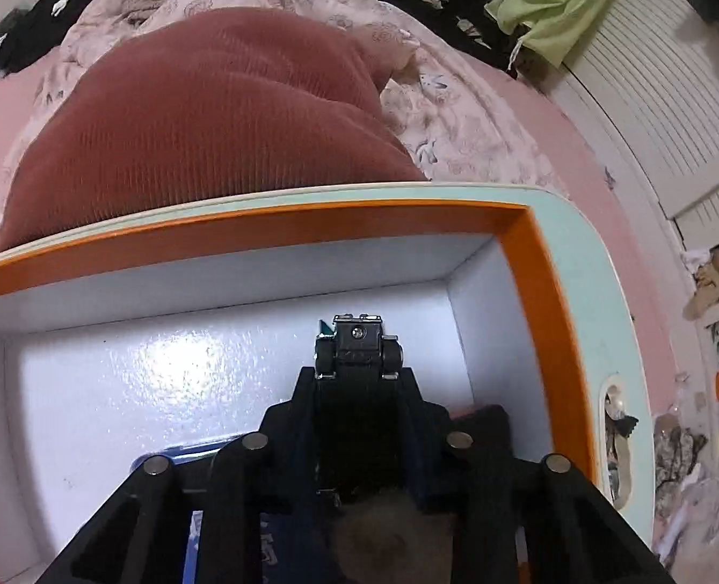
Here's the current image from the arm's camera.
- distance from camera to the point at (638, 304)? Measure in mm.
- 516 millimetres
- does the camera sit more than 100 millimetres from the orange box at (247, 225)
(Y/N)
- N
- What's the z-distance of the point at (72, 268) from the camera? Measure in mm.
- 72 millimetres
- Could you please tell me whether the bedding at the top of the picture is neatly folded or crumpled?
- Crumpled
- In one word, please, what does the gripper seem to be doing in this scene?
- Reaching
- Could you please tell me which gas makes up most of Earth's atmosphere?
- Nitrogen
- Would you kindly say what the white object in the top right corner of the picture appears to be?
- A slatted door or shutter
